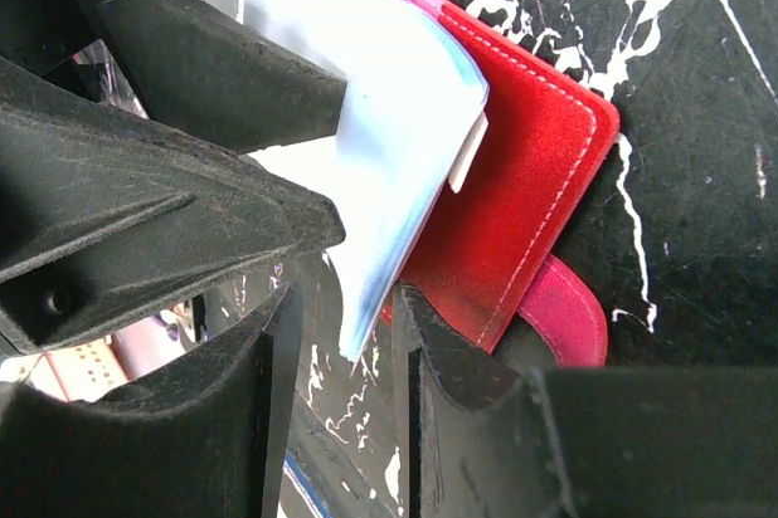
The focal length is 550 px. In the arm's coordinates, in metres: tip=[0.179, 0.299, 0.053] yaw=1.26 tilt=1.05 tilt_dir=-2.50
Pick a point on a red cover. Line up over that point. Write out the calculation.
Red cover: at (495, 224)
Where the gripper would land: (372, 286)
Offset right in the picture ≈ 0.021 m
Offset up in the picture ≈ 0.019 m
Picture right, in the arm's axes = (cos(yaw), sin(yaw)) = (cos(1.26), sin(1.26)) = (0.306, 0.952)
Picture up, in the arm's axes = (-sin(yaw), cos(yaw)) = (-0.952, 0.306)
Move = offset right × picture right + offset up × picture up = 0.021 × (0.306, 0.952) + 0.019 × (-0.952, 0.306) = (-0.012, 0.026) m
Target = tip + move = (0.179, 0.299) + (-0.012, 0.026) = (0.167, 0.325) m
Distance to move = √((-0.012)² + 0.026²) = 0.029 m
Lined up before moving (within 0.02 m)? 0.029 ≥ 0.02, so no
